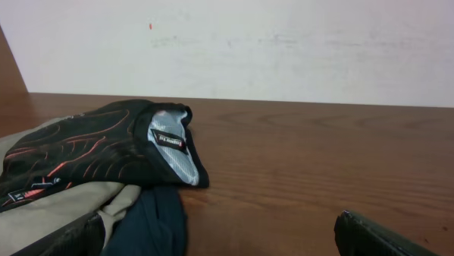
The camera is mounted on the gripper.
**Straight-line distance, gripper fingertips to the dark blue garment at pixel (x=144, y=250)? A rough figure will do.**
6 inches

